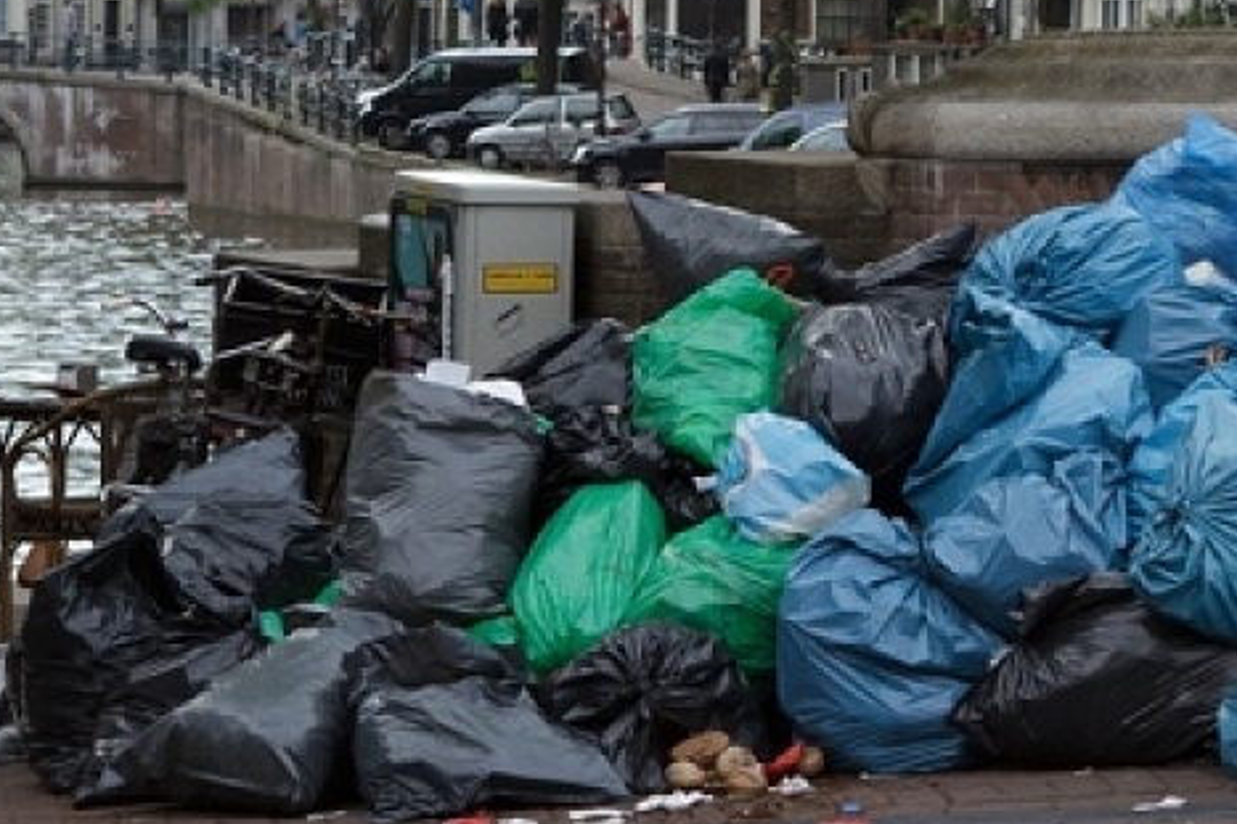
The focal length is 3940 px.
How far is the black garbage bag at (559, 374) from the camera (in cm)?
1053.9
